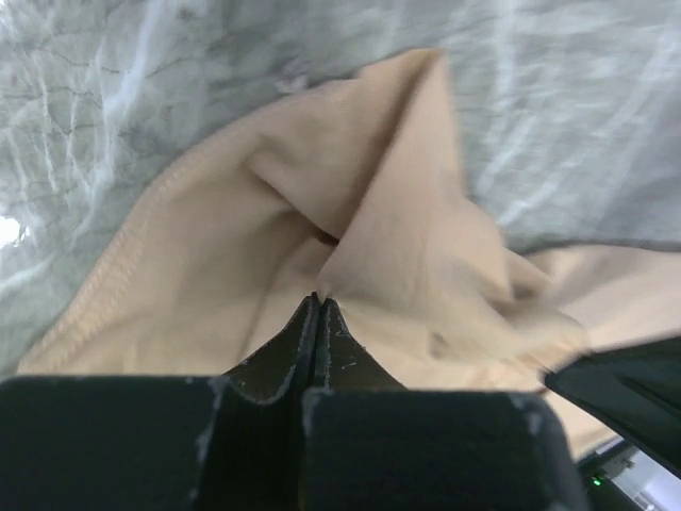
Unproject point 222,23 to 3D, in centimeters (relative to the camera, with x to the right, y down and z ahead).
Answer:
(-3.3, -6.6, 11.7)

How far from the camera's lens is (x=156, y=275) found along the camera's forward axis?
13.1 centimetres

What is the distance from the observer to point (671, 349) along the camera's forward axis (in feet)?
0.615

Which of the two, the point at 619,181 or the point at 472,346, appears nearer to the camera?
the point at 472,346

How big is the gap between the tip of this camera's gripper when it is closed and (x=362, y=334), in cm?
4.4

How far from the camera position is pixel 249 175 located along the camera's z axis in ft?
0.435

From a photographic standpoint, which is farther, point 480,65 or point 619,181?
point 619,181

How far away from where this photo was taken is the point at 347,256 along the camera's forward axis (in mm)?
157

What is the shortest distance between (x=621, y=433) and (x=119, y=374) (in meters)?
0.223

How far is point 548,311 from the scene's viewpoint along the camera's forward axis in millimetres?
205

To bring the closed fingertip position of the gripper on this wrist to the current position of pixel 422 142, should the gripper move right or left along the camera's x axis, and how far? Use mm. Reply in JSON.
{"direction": "right", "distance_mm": 37}

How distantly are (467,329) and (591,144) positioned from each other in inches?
4.95

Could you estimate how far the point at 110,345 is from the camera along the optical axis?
0.439ft

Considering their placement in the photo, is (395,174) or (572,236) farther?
(572,236)

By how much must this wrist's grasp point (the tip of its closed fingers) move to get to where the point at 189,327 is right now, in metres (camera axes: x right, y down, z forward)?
(-0.048, 0.007, 0.001)

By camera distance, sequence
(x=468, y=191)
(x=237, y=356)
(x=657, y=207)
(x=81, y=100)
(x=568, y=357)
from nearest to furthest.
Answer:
(x=81, y=100), (x=237, y=356), (x=468, y=191), (x=568, y=357), (x=657, y=207)

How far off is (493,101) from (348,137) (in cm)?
7.3

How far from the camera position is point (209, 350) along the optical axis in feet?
0.522

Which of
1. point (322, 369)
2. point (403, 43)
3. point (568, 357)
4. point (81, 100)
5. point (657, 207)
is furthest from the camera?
point (657, 207)

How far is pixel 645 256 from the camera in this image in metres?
0.294

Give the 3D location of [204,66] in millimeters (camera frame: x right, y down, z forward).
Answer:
(-39, -55, 119)

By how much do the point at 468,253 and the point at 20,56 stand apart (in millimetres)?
163

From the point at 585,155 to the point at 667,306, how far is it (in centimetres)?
24.0

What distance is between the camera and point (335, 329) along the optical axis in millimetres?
111

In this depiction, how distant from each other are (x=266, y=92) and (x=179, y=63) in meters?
0.027

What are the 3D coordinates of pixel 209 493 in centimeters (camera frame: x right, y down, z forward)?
(-1.1, 2.0, 3.5)

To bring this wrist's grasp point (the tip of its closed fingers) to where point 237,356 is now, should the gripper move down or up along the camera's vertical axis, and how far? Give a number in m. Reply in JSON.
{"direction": "down", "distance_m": 0.022}
